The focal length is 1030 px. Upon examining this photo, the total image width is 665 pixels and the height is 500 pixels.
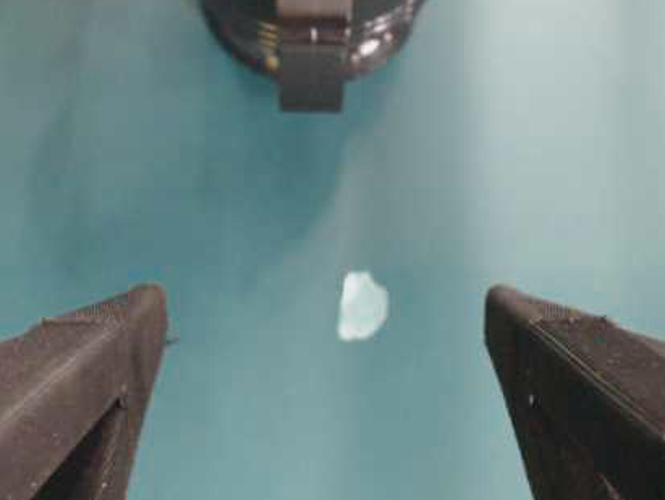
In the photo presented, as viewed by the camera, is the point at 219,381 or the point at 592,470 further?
the point at 219,381

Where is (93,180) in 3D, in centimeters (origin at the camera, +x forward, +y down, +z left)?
(27.2, -1.8, 6.3)

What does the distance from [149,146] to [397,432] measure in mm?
100

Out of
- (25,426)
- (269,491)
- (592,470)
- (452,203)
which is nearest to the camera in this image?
(25,426)

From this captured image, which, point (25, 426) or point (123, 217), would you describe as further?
point (123, 217)

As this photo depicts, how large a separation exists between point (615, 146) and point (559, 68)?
0.027 metres

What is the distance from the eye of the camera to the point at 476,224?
27.2cm

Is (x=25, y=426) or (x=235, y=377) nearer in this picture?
(x=25, y=426)

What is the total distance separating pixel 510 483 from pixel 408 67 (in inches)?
4.56

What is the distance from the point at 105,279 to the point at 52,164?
0.036m

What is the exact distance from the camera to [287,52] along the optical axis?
0.218 metres

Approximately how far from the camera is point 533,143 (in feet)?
0.920

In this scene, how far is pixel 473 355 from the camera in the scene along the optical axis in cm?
26.0

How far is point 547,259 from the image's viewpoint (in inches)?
10.61

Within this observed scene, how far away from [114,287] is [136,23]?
0.253 ft

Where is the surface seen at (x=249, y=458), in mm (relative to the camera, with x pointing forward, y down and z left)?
(249, 51, 20)

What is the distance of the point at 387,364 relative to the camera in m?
0.258

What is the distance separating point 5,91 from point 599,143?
0.162m

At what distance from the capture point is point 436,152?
27.8cm

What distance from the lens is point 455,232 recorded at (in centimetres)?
27.1

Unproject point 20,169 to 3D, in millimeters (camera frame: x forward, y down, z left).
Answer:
(272, -21, 82)

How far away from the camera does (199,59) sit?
11.22 inches

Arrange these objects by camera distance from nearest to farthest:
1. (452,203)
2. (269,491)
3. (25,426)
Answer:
(25,426)
(269,491)
(452,203)
